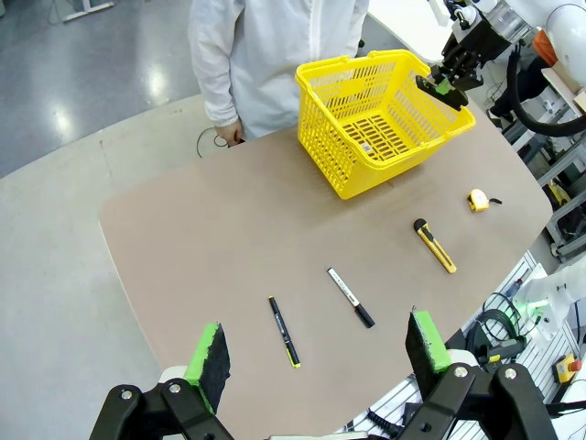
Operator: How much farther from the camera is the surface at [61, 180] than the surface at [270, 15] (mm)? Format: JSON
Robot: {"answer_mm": 884}
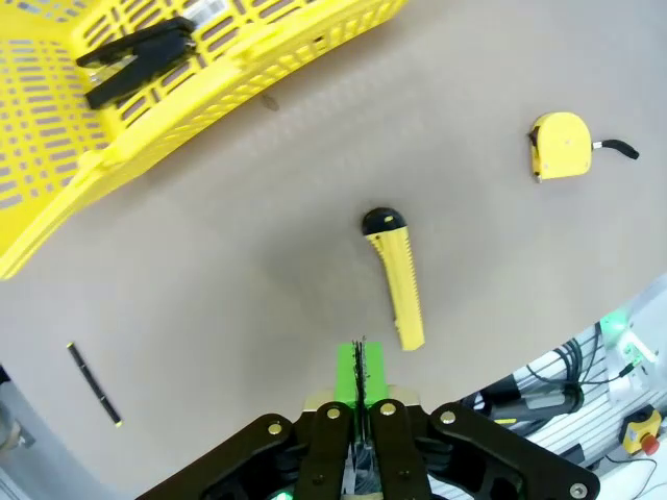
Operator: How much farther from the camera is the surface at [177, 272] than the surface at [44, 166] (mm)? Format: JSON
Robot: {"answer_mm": 132}
